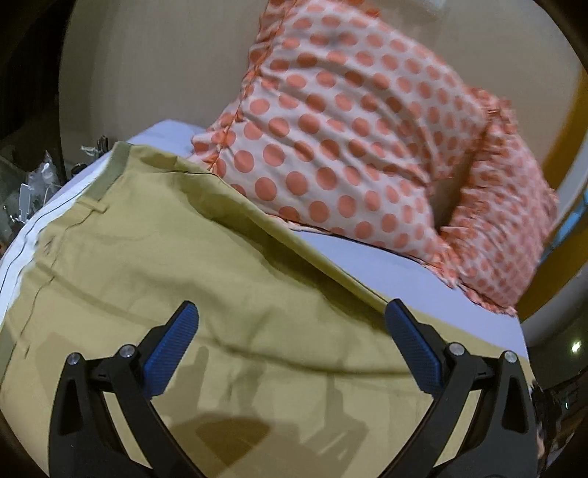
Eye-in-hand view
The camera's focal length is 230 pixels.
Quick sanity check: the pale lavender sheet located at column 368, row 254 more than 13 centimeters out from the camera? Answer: yes
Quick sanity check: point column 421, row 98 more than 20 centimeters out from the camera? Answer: yes
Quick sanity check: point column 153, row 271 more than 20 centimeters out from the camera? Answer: no
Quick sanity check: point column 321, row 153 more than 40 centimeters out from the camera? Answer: no
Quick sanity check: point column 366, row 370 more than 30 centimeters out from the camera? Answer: no
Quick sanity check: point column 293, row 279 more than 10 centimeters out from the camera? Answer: yes
